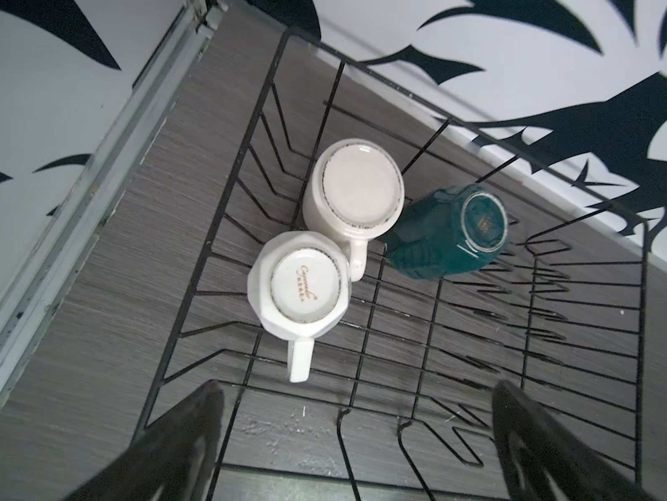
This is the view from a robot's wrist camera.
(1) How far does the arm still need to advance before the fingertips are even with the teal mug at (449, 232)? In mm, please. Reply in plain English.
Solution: Around 143 millimetres to go.
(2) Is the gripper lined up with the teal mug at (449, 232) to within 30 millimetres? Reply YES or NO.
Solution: NO
